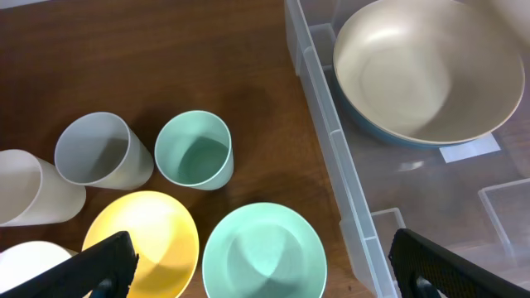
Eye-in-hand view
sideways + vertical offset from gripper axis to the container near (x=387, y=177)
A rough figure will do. 15 cm to the right and 10 cm down
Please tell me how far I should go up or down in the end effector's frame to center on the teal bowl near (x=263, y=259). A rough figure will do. 17 cm down
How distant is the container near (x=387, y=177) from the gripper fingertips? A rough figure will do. 28 cm
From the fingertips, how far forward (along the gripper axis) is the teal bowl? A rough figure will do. 15 cm
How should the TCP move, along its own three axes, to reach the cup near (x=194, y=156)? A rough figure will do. 9 cm to the left, 8 cm down and 23 cm forward
